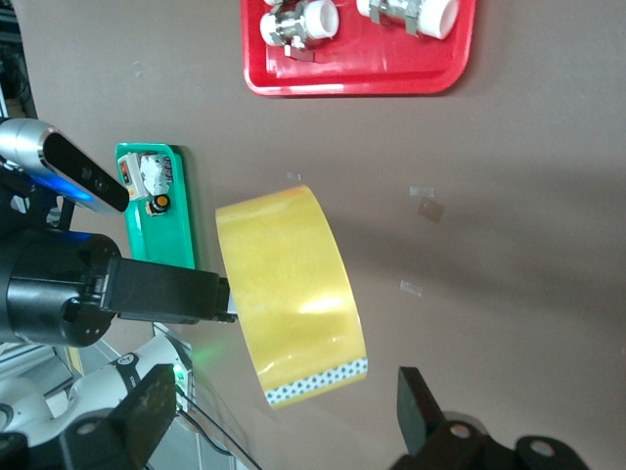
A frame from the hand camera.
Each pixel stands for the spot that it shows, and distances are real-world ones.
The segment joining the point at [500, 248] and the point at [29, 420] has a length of 0.944 m.
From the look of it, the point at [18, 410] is 0.775 m from the camera.
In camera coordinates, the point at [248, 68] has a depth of 0.556 m.
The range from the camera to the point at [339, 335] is 0.173 m.
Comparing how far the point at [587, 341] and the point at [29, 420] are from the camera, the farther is the point at [29, 420].
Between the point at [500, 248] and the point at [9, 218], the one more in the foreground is the point at [9, 218].
